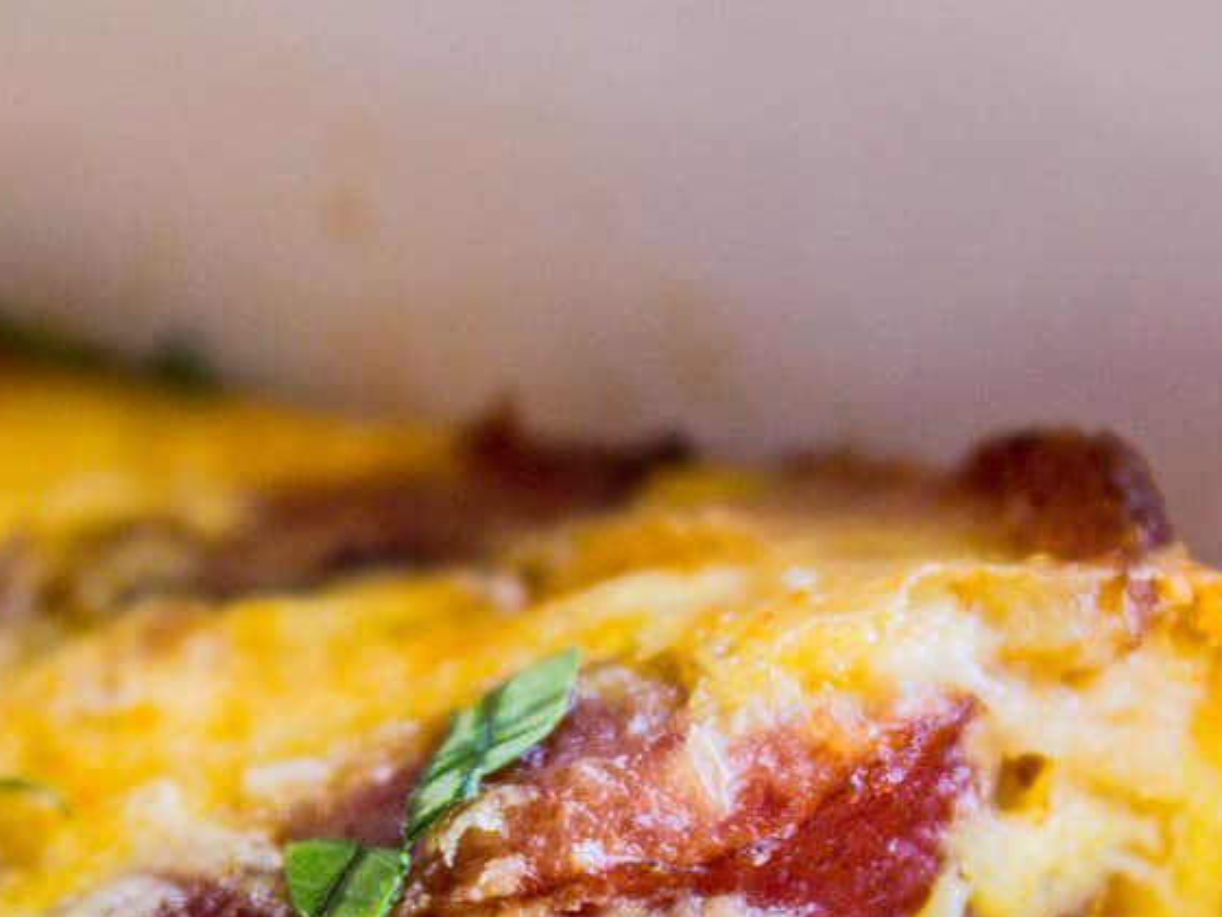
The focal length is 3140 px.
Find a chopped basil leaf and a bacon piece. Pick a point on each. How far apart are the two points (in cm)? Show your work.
Chopped basil leaf: pixel (492, 736), depth ≈ 19.1 cm
Bacon piece: pixel (721, 832), depth ≈ 18.4 cm
Offset in the image plane ≈ 1.5 cm
Depth offset = 19.1 − 18.4 = 0.7 cm
Straight-line distance = √(offset in the image plane² + depth offset²) = √(1.5² + 0.7²) = 1.7 cm
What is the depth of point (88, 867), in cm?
19.8
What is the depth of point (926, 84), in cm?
23.3
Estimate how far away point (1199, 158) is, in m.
0.22
